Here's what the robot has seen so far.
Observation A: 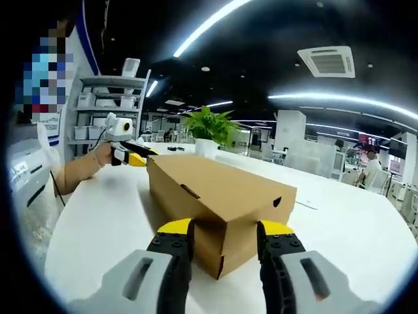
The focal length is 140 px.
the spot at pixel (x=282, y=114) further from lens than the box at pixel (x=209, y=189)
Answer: yes
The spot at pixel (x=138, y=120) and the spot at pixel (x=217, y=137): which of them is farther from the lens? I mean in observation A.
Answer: the spot at pixel (x=138, y=120)
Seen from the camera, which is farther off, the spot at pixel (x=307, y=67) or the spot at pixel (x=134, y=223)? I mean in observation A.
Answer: the spot at pixel (x=307, y=67)
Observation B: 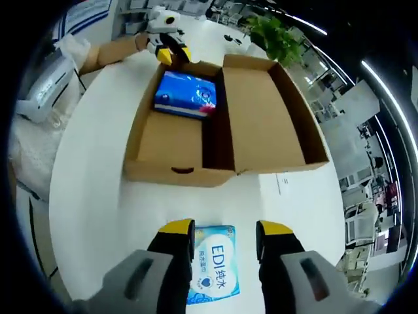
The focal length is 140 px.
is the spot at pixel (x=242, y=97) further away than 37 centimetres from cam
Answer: no
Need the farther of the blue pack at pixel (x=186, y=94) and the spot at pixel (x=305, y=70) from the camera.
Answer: the spot at pixel (x=305, y=70)
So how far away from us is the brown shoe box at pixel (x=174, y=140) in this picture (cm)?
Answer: 28.2 centimetres
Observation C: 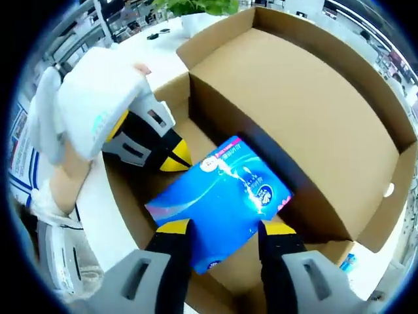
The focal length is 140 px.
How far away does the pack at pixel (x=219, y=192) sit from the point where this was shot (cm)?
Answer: 13.0 centimetres
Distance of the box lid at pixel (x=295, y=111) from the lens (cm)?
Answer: 10.8 centimetres
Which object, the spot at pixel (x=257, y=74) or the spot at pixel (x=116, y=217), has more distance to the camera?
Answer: the spot at pixel (x=116, y=217)
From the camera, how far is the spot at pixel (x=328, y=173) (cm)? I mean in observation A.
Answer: 76.1 centimetres
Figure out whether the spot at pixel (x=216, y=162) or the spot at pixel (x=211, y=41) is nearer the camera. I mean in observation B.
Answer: the spot at pixel (x=216, y=162)
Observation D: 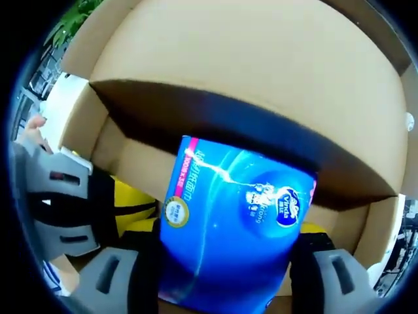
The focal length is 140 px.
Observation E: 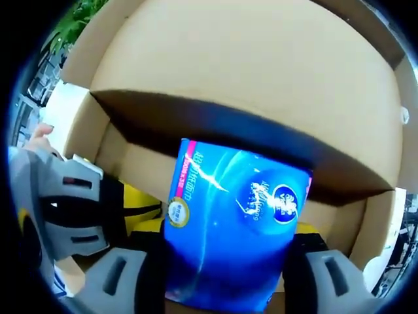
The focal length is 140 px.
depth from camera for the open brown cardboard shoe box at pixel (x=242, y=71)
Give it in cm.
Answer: 5.4 centimetres
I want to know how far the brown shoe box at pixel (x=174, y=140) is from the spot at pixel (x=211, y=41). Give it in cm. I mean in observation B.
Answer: 75.4 centimetres
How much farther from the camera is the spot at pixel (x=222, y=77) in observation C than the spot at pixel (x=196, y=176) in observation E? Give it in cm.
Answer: 6.3 centimetres
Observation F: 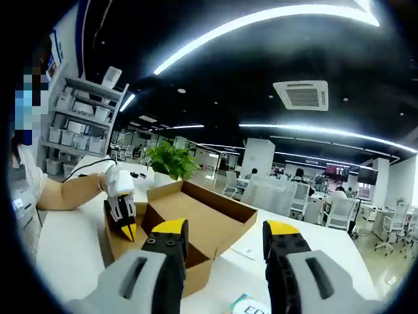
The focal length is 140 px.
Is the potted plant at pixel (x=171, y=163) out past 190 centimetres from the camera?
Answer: no
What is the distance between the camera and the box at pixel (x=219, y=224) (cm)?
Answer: 30.5 centimetres
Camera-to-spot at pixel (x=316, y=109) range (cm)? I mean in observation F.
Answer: 197.3 centimetres
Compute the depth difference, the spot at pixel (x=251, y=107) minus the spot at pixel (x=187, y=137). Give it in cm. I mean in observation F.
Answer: -208.3 centimetres
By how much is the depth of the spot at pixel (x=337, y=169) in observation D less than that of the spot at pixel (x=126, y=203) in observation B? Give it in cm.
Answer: 14.4 centimetres
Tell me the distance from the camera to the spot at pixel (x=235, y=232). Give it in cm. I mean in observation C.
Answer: 11.5 centimetres
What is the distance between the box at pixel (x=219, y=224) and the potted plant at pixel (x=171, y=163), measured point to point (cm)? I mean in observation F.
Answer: 58.5 centimetres
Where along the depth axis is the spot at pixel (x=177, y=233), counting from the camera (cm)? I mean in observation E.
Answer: 7.4 centimetres
